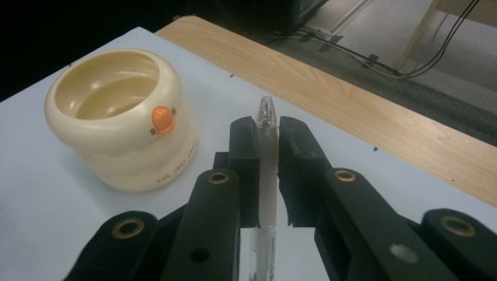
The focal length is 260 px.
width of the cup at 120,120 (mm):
127
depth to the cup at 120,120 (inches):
6.8
